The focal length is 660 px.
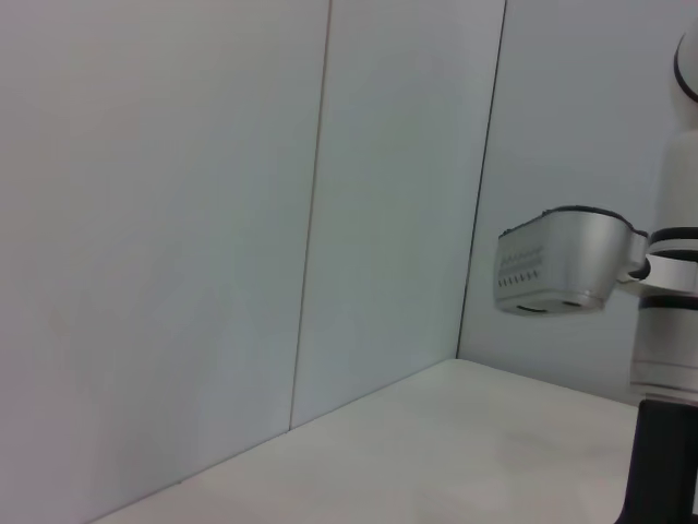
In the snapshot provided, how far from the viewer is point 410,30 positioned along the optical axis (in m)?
0.70

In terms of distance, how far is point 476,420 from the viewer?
29.04 inches

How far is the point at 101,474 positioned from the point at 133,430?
3.5cm

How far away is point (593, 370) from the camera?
886 mm

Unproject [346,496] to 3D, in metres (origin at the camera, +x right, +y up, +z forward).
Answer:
(0.004, -0.189, 0.545)

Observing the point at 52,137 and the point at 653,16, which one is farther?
the point at 653,16

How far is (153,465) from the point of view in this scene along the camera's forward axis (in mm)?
505

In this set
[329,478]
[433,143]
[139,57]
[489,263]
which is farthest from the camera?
[489,263]

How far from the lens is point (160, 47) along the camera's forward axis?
17.22 inches

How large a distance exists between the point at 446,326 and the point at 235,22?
1.846ft

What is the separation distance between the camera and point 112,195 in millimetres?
427

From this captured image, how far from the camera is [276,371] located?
61.0cm

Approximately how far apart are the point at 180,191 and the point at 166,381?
0.466 ft

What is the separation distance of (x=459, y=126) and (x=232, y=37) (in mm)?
427

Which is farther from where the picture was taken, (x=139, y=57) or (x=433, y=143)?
(x=433, y=143)

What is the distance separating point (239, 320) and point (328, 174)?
165mm

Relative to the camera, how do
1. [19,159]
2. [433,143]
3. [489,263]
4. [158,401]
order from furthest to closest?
[489,263], [433,143], [158,401], [19,159]

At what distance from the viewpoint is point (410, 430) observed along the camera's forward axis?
2.263 feet

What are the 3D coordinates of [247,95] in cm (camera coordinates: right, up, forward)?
(-7.3, 13.0, 51.2)

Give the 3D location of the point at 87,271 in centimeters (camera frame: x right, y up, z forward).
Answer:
(-16.0, -0.4, 42.2)

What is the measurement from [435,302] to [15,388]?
582 mm

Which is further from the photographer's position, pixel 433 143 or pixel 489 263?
pixel 489 263

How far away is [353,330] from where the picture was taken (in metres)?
0.71
